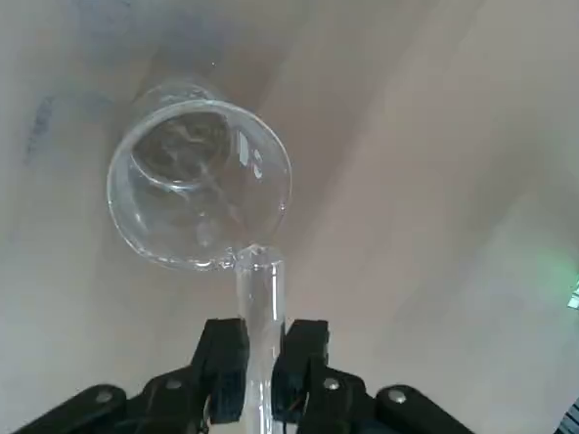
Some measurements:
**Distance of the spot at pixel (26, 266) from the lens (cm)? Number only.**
23.7

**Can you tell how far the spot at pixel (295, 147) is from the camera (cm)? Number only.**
27.0

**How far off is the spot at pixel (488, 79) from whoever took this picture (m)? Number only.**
0.307

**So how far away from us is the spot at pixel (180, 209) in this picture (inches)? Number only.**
9.5

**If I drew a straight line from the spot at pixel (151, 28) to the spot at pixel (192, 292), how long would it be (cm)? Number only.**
18.2

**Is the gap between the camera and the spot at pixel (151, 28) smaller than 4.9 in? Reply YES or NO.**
NO

